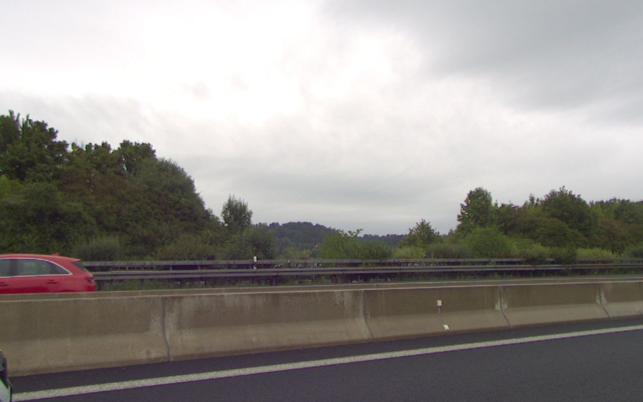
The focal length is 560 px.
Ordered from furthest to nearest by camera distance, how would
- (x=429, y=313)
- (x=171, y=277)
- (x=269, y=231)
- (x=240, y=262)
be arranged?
1. (x=269, y=231)
2. (x=240, y=262)
3. (x=171, y=277)
4. (x=429, y=313)

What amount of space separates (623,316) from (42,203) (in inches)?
1459

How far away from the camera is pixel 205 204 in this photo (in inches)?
2465

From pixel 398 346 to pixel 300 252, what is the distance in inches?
813

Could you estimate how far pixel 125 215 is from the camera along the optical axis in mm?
45602

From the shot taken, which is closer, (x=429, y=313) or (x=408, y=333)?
(x=408, y=333)

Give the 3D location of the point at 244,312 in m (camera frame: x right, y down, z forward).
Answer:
(-1.12, 1.55, 7.98)

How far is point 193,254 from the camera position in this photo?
24997 millimetres

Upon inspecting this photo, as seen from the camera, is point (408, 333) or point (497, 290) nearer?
point (408, 333)

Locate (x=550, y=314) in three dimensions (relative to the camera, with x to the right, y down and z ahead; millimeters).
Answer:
(4641, 2258, 12228)

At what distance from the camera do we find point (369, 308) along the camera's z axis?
369 inches

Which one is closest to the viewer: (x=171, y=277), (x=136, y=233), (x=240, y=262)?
(x=171, y=277)

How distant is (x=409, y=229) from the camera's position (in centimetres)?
8035

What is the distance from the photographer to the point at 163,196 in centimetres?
4901

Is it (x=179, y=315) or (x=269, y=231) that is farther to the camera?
(x=269, y=231)

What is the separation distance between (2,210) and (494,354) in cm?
3919

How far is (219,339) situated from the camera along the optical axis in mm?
7497

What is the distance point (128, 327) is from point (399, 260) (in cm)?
2737

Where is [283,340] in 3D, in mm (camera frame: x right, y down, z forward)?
(-555, 1940, 8059)

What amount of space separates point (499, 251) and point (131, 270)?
30.0m

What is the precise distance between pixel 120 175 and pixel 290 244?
25.2m

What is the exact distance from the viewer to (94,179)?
1847 inches

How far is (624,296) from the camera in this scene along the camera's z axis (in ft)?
47.3
